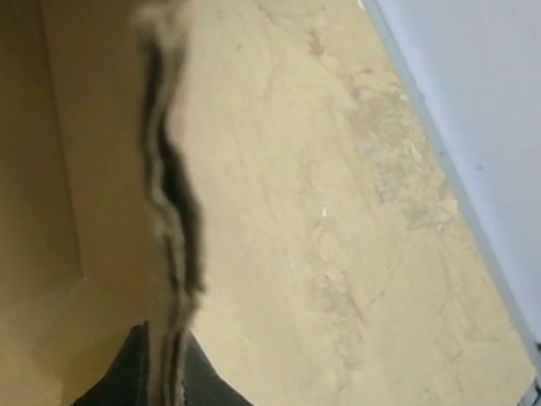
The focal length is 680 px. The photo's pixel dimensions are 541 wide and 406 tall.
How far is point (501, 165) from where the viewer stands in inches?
25.67

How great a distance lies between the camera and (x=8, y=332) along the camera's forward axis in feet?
1.205

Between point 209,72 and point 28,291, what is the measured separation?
8.06 inches

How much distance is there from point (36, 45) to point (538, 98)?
1.433ft

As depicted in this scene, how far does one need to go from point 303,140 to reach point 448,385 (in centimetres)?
26.4

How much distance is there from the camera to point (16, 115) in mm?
322

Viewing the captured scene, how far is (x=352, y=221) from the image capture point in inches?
22.36

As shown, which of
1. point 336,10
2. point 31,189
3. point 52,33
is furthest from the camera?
point 336,10

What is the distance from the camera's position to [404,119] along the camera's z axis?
0.617 m

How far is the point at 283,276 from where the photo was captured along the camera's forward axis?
0.519 meters

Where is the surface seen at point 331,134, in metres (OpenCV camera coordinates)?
(0.047, -0.056, 0.560)

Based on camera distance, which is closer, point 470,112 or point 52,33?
point 52,33

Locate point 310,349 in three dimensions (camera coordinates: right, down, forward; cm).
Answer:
(2.8, 11.2, 53.1)

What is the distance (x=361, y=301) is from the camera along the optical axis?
0.569 m

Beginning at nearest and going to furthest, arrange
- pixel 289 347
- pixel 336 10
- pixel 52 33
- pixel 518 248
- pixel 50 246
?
pixel 52 33 → pixel 50 246 → pixel 289 347 → pixel 336 10 → pixel 518 248

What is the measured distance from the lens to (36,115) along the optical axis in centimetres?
32.9

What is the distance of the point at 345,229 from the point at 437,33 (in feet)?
0.643

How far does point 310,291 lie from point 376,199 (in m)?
0.107

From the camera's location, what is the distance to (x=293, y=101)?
21.11 inches

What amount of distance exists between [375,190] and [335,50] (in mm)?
122

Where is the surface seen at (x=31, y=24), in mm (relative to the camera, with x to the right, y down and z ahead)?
(-112, -84, 303)

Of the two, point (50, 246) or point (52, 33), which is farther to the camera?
point (50, 246)
